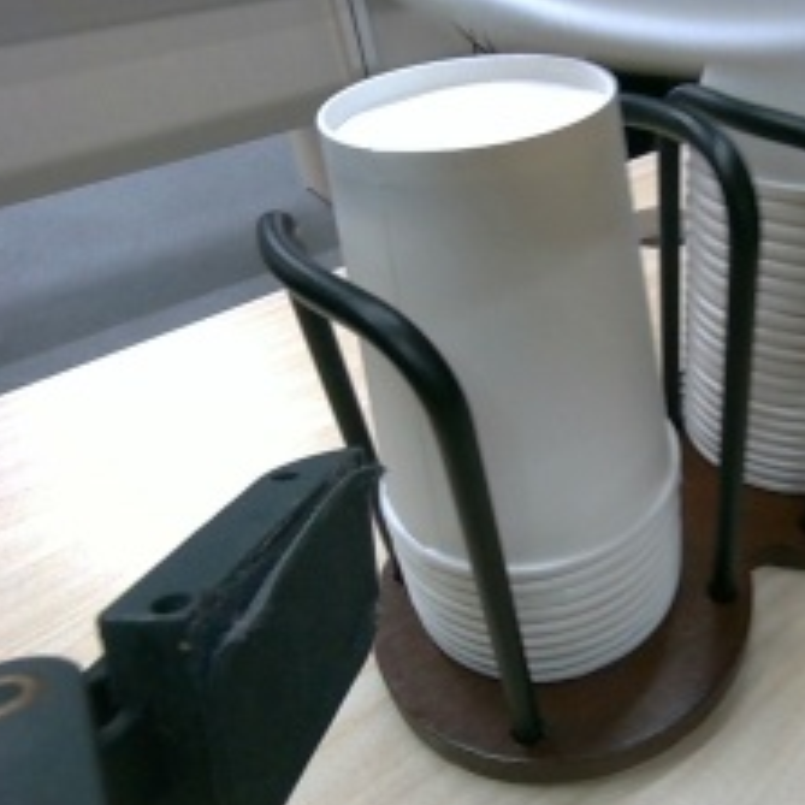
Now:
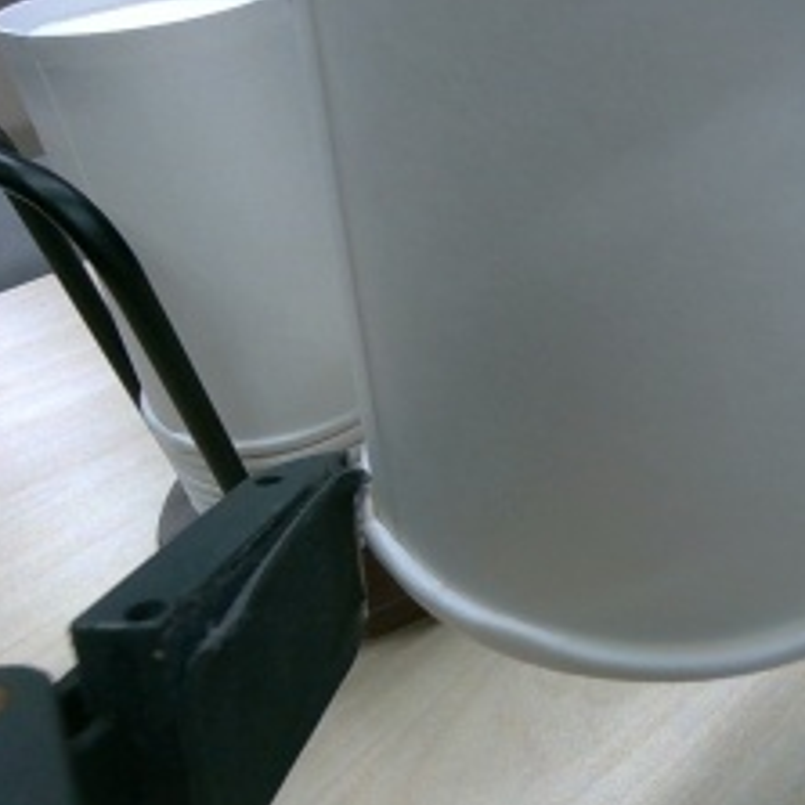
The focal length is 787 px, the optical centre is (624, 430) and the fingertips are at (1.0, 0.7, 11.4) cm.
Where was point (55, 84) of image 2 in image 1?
[390, 202]
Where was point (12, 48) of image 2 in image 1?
[345, 160]
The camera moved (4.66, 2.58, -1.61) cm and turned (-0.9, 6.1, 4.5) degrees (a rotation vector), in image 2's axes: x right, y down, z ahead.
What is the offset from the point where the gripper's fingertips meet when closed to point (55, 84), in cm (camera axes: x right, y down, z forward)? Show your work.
Match in image 1: (390, 202)
Lens distortion: small
Corrected for the turn = (390, 202) rotated by (0.9, -6.1, -4.5) degrees = (275, 202)
Shift in x = 275 − 55 = 220 px
Pixels from centre = 275 − 624 = -349 px
Depth = (focal length × move right − pixels from centre × move ahead) / shift = (787 × 4.66 − (-349) × (-1.61)) / 220 = (3667.42 − 561.89) / 220 = 3105.53 / 220 = 14.1 cm
Right of the camera = (x − centre x) × depth / focal length = (55 − 624) × 14.1 / 787 = -10.2 cm
Down from the camera = (y − centre y) × depth / focal length = (84 − 430) × 14.1 / 787 = -6.2 cm
Offset = (right, down, depth) − fingertips = (-10.2, -6.2, 14.1) − (1.0, 0.7, 11.4) = (-11.2, -6.9, 2.7) cm
If I closed now, would that point be between the fingertips? no
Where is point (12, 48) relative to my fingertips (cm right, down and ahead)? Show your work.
Match in image 1: (345, 160)
Lens distortion: small
Corrected for the turn = (345, 160) rotated by (0.9, -6.1, -4.5) degrees = (222, 160)
Shift in x = 222 − 12 = 210 px
Pixels from centre = 222 − 624 = -402 px
Depth = (focal length × move right − pixels from centre × move ahead) / shift = (787 × 4.66 − (-402) × (-1.61)) / 210 = (3667.42 − 647.22) / 210 = 3020.2 / 210 = 14.4 cm
Right of the camera ≈ -11.3 cm
Down from the camera ≈ -7.1 cm
Offset = (right, down, depth) − fingertips = (-11.3, -7.1, 14.4) − (1.0, 0.7, 11.4) = (-12.3, -7.8, 3.0) cm
If I closed now, would that point be between the fingertips? no
